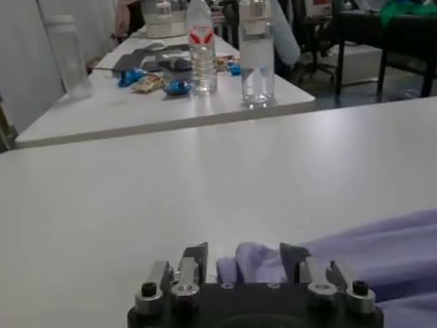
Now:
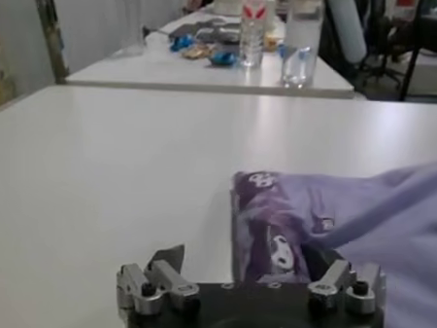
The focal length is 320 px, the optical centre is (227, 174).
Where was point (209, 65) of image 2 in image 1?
[165, 97]
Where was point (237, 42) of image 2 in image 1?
[189, 69]
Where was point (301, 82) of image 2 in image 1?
[264, 100]
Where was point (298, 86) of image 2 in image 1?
[263, 105]
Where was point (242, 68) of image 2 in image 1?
[199, 95]
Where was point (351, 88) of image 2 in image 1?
[312, 98]
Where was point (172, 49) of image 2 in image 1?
[121, 85]
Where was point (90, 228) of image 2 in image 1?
[111, 326]
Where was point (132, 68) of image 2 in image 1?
[85, 115]
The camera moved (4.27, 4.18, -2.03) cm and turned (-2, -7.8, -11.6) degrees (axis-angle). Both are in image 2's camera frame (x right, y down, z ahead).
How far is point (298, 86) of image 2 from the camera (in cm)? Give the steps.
In image 1: (263, 105)
Lens distortion: small
Corrected for the turn = (263, 105) rotated by (2, 7.8, 11.6) degrees = (323, 105)
Disparity in x = 323 - 298 = 25 px
Pixels from centre = 323 - 227 = 96 px
Depth = (focal length * move right - pixels from centre * move ahead) / disparity = (320 * 4.27 - 96 * (-2.03)) / 25 = (1366.4 - (-194.88)) / 25 = 1561.28 / 25 = 62.5 cm
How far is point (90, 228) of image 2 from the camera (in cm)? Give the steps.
In image 1: (111, 326)
Lens distortion: small
Corrected for the turn = (111, 326) rotated by (2, 7.8, 11.6) degrees = (134, 286)
Disparity in y = 286 - 228 = 58 px
Pixels from centre = 286 - 174 = 112 px
Depth = (focal length * move down - pixels from centre * move ahead) / disparity = (320 * 4.18 - 112 * (-2.03)) / 58 = (1337.6 - (-227.36)) / 58 = 1564.96 / 58 = 27.0 cm
